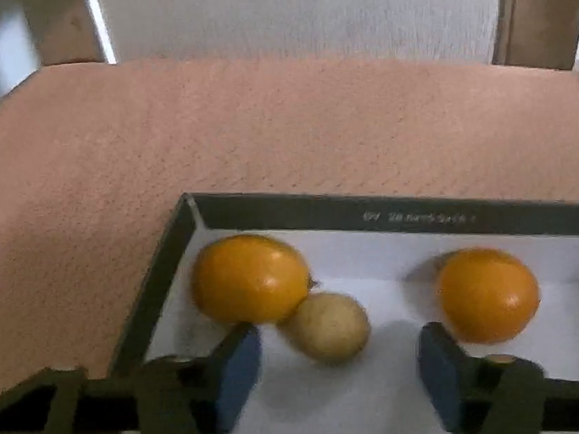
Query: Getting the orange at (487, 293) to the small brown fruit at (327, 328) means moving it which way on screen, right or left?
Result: Left
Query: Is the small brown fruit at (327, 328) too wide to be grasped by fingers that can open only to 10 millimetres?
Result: Yes
